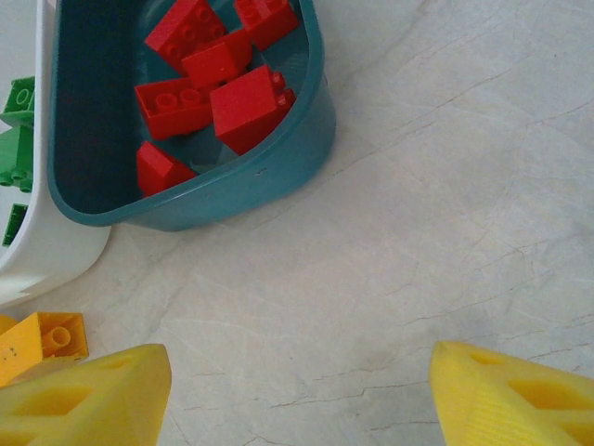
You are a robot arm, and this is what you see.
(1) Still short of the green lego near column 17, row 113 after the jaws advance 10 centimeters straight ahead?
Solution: Yes.
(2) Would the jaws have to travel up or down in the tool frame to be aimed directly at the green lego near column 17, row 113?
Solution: Up.
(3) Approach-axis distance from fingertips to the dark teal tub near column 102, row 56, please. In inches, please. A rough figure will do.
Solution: About 9 inches.
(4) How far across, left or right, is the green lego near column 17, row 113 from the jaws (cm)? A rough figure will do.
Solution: Left 21 centimeters.
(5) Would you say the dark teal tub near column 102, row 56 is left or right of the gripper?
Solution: Left.
